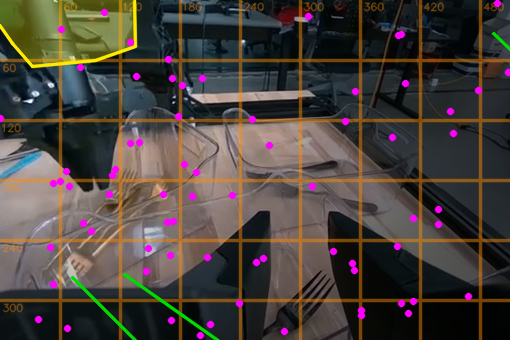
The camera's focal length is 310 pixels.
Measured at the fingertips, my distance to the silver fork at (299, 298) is 24 cm.
